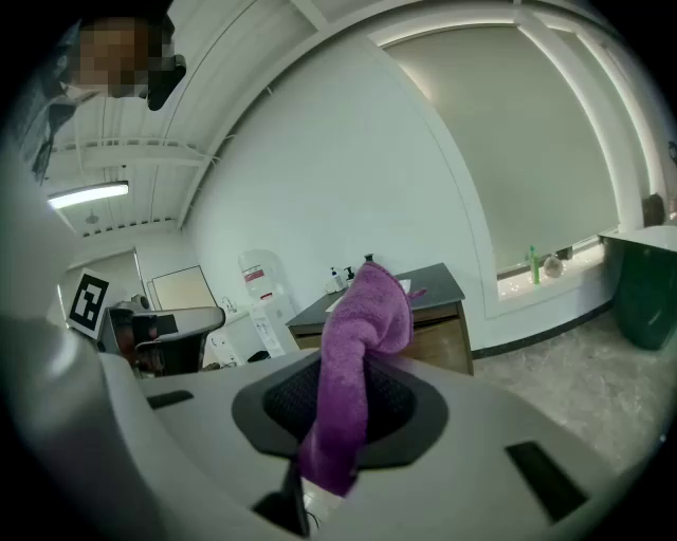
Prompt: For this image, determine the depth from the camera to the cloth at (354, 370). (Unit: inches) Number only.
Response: 3.3

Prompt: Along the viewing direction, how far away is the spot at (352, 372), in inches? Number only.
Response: 3.3

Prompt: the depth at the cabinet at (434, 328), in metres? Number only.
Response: 0.496

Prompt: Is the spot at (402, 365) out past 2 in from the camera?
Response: yes

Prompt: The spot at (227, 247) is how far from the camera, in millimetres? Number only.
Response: 1796

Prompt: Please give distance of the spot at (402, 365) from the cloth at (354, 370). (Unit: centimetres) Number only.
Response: 2.8

